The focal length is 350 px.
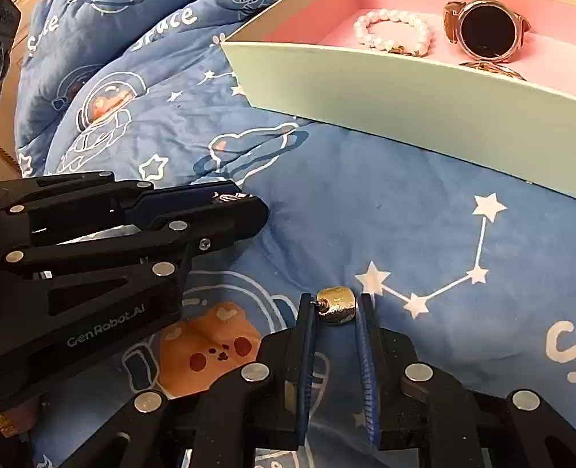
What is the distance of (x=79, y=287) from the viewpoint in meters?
0.087

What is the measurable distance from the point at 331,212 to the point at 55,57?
1.090 ft

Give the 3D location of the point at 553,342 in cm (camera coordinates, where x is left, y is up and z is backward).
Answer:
(-8.6, -3.8, -8.8)

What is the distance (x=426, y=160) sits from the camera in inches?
5.77

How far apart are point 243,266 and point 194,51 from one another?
22.2 cm

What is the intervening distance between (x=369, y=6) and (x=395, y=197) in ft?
0.679

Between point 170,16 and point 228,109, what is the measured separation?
0.531 ft

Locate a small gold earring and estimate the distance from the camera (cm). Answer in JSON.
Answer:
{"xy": [337, 305], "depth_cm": 12.1}

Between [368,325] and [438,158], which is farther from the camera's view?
[438,158]

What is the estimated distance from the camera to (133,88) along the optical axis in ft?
0.865

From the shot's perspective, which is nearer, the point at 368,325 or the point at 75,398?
the point at 368,325

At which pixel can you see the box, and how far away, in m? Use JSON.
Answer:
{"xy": [426, 113], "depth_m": 0.132}

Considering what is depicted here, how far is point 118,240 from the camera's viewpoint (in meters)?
0.108

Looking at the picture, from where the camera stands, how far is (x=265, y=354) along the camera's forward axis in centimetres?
9.2

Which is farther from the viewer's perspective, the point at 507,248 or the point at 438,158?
the point at 438,158

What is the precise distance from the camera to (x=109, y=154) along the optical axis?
0.224m

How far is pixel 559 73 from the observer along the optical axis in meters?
0.149

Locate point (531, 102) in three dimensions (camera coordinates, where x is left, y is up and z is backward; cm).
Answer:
(-8.3, 4.5, -9.5)

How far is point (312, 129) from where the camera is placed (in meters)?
0.182
